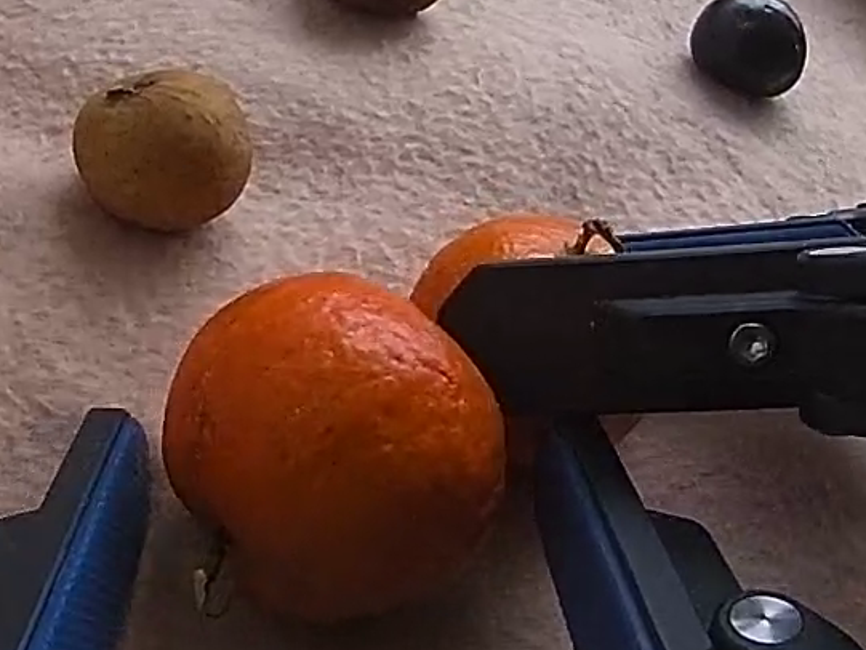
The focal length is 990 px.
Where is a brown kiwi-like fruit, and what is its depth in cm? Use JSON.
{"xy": [162, 144], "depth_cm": 13.9}
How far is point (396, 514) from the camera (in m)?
0.094
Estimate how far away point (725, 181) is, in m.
0.194
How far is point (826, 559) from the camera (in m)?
0.135
